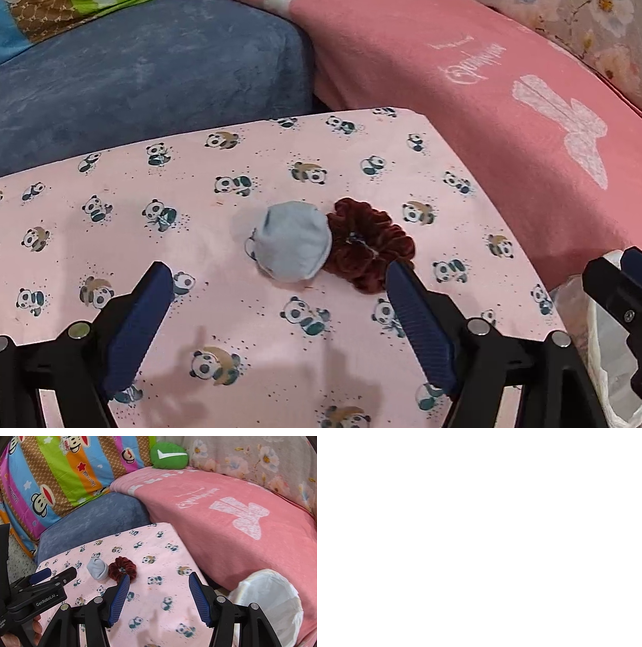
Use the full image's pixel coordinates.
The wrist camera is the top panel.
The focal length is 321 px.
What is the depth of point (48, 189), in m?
0.284
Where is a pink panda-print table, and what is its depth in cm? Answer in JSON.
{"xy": [221, 383], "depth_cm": 18.6}
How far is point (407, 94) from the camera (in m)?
0.458
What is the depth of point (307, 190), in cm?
30.1
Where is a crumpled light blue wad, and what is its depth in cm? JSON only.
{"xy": [290, 241], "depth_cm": 20.4}
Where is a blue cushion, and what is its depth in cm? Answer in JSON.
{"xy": [128, 81], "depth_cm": 43.7}
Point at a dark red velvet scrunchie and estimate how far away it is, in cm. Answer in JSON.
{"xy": [368, 244], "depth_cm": 24.7}
